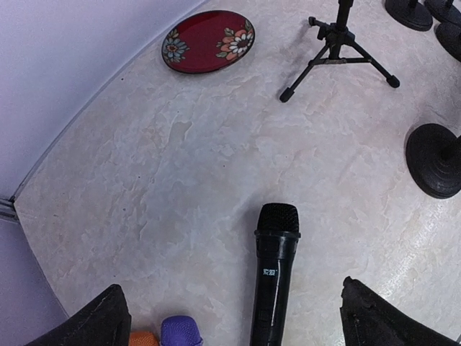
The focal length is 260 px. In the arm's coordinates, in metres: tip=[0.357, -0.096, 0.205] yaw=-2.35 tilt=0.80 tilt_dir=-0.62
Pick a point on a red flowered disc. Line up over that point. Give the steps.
Red flowered disc: at (210, 40)
Spot straight below the gripper: (261, 273)
Offset right in the picture ≈ -0.063 m
Offset up in the picture ≈ 0.362 m
Picture right, in the arm's axes = (cos(yaw), sin(yaw)) = (cos(-2.35), sin(-2.35)) = (-0.703, -0.711)
Picture up, in the arm's axes = (-sin(yaw), cos(yaw)) = (0.711, -0.703)
Move = offset right · picture right + offset up · picture up = -0.063 · (-0.703, -0.711) + 0.362 · (0.711, -0.703) = (0.302, -0.210) m
New position = tip + move = (0.357, -0.096) + (0.302, -0.210) = (0.659, -0.306) m
Length of the move = √(0.302² + (-0.210)²) = 0.368 m
Lined up before moving (within 0.02 m)? 0.368 ≥ 0.02, so no
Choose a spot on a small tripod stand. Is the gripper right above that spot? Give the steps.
Small tripod stand: at (336, 35)
Spot straight below the gripper: (261, 273)
Offset right in the picture ≈ 0.123 m
Offset up in the picture ≈ 0.277 m
Picture right, in the arm's axes = (cos(yaw), sin(yaw)) = (cos(-2.35), sin(-2.35)) = (-0.703, -0.711)
Picture up, in the arm's axes = (-sin(yaw), cos(yaw)) = (0.711, -0.703)
Move = offset right · picture right + offset up · picture up = 0.123 · (-0.703, -0.711) + 0.277 · (0.711, -0.703) = (0.110, -0.282) m
New position = tip + move = (0.357, -0.096) + (0.110, -0.282) = (0.467, -0.378) m
Length of the move = √(0.110² + (-0.282)²) = 0.303 m
Lined up (within 0.02 m)? 0.303 ≥ 0.02, so no
